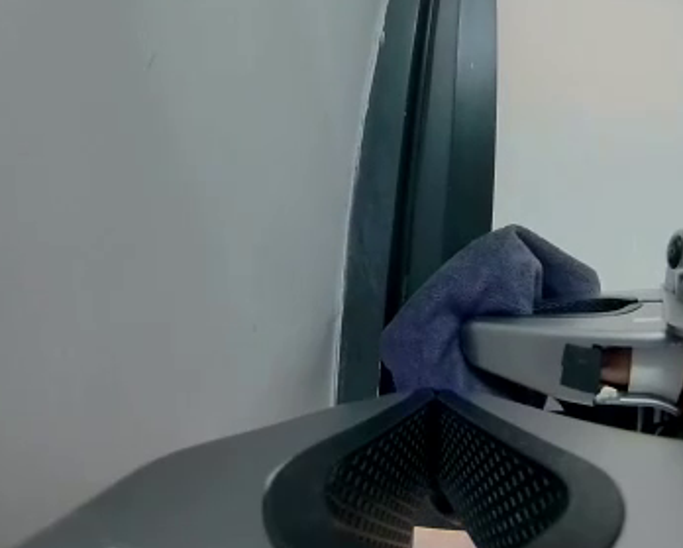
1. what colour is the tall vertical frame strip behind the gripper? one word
black
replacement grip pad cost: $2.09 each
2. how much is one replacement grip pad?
$2.09
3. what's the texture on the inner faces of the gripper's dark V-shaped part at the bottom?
grid of small raised bumps
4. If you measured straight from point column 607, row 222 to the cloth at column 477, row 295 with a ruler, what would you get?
About 21.7 cm apart.
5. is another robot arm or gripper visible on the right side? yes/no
yes, on the right
